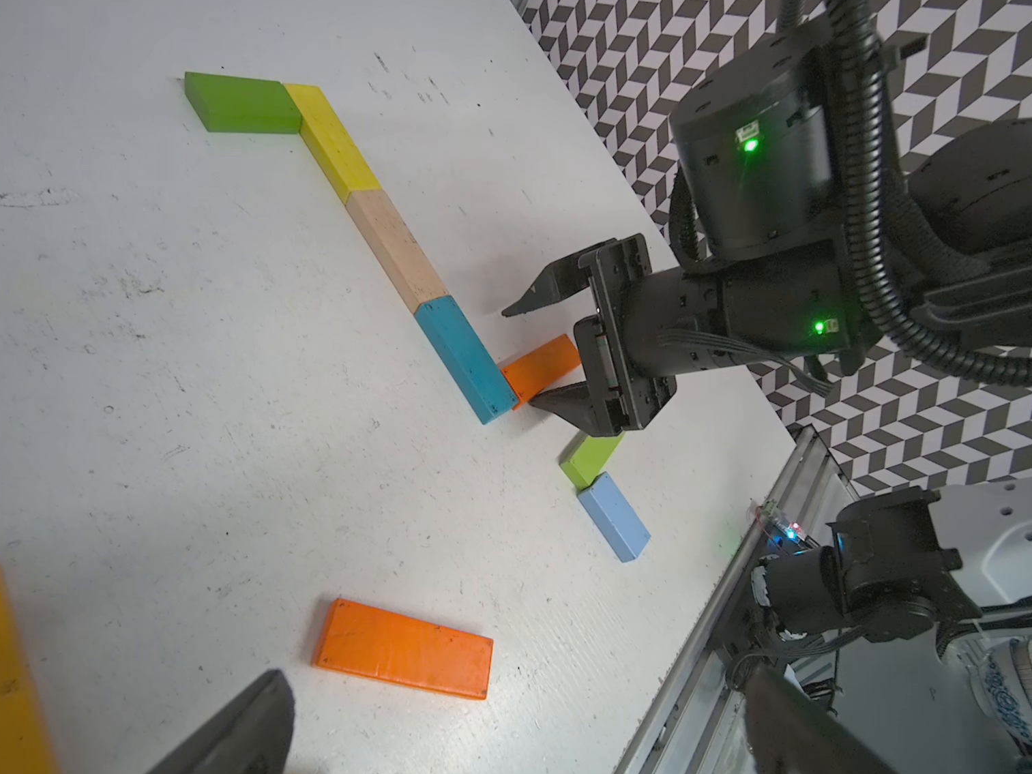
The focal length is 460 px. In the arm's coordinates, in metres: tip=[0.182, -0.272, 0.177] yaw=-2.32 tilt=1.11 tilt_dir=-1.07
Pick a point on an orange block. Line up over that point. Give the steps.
Orange block: at (380, 644)
Spot straight below the gripper: (311, 701)
Gap right in the image ≈ 0.024 m
Gap up in the image ≈ 0.022 m
Image right, in the arm's axes = (cos(yaw), sin(yaw)) = (cos(-2.32), sin(-2.32)) = (-0.681, -0.732)
Image up, in the arm's axes = (-sin(yaw), cos(yaw)) = (0.732, -0.681)
Move = gap right × image right + gap up × image up = 0.024 × (-0.681, -0.732) + 0.022 × (0.732, -0.681) = (0.000, -0.033) m
Target = tip + move = (0.182, -0.272) + (0.000, -0.033) = (0.182, -0.305) m
Length of the move = √(0.000² + (-0.033)²) = 0.033 m
Lined up before the move (within 0.02 m)? 0.033 ≥ 0.02, so no
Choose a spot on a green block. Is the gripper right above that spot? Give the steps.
Green block: at (239, 105)
Spot straight below the gripper: (311, 701)
Gap right in the image ≈ -0.116 m
Gap up in the image ≈ 0.316 m
Image right, in the arm's axes = (cos(yaw), sin(yaw)) = (cos(-2.32), sin(-2.32)) = (-0.681, -0.732)
Image up, in the arm's axes = (-sin(yaw), cos(yaw)) = (0.732, -0.681)
Move = gap right × image right + gap up × image up = -0.116 × (-0.681, -0.732) + 0.316 × (0.732, -0.681) = (0.310, -0.130) m
Target = tip + move = (0.182, -0.272) + (0.310, -0.130) = (0.492, -0.402) m
Length of the move = √(0.310² + (-0.130)²) = 0.336 m
Lined up (within 0.02 m)? 0.336 ≥ 0.02, so no
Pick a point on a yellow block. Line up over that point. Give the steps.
Yellow block: at (325, 136)
Spot straight below the gripper: (311, 701)
Gap right in the image ≈ -0.063 m, after correcting for the viewing angle (in raw pixels, the point is right of the landing spot)
Gap up in the image ≈ 0.332 m
Image right, in the arm's axes = (cos(yaw), sin(yaw)) = (cos(-2.32), sin(-2.32)) = (-0.681, -0.732)
Image up, in the arm's axes = (-sin(yaw), cos(yaw)) = (0.732, -0.681)
Move = gap right × image right + gap up × image up = -0.063 × (-0.681, -0.732) + 0.332 × (0.732, -0.681) = (0.286, -0.180) m
Target = tip + move = (0.182, -0.272) + (0.286, -0.180) = (0.468, -0.452) m
Length of the move = √(0.286² + (-0.180)²) = 0.338 m
Lined up before the move (within 0.02 m)? 0.338 ≥ 0.02, so no
